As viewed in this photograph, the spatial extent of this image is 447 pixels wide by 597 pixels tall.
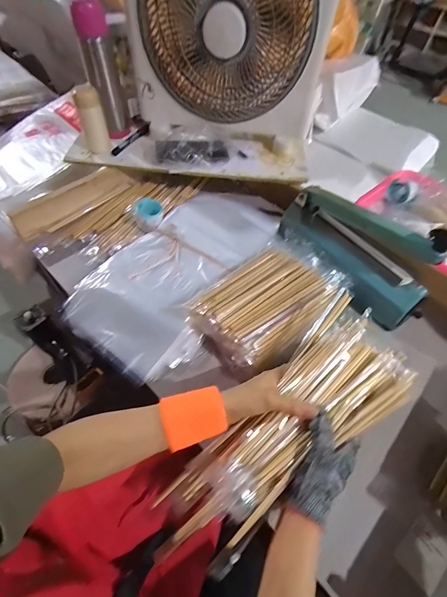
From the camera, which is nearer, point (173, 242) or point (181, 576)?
point (181, 576)

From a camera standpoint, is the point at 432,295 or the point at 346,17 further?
the point at 346,17

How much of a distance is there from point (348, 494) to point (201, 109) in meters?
0.80

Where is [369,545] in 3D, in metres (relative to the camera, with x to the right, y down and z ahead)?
(0.182, 0.307, 0.378)

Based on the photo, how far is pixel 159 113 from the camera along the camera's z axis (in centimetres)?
71.4

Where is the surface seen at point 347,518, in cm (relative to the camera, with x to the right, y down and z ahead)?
(16.1, 28.6, 39.5)

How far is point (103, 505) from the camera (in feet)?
1.36

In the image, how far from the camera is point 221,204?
0.69 meters

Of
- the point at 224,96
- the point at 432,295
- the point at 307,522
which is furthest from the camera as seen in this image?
the point at 224,96

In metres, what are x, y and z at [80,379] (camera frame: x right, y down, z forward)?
(-0.380, 0.215, 0.805)

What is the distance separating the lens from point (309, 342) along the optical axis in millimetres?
423

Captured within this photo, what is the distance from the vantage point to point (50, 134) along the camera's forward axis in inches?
37.08

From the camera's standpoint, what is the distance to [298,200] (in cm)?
59.5

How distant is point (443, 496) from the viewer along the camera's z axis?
0.40m

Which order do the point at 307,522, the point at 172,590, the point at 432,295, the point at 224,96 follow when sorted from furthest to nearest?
the point at 224,96, the point at 432,295, the point at 172,590, the point at 307,522

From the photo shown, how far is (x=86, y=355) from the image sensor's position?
2.794 feet

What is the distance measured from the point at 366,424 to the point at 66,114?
1265 millimetres

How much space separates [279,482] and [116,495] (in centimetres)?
23.7

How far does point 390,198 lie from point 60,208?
737mm

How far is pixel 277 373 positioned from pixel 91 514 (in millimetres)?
312

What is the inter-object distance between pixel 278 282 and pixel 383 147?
1.26 metres

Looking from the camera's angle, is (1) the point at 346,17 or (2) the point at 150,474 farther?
(1) the point at 346,17

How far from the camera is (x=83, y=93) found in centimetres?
60.3
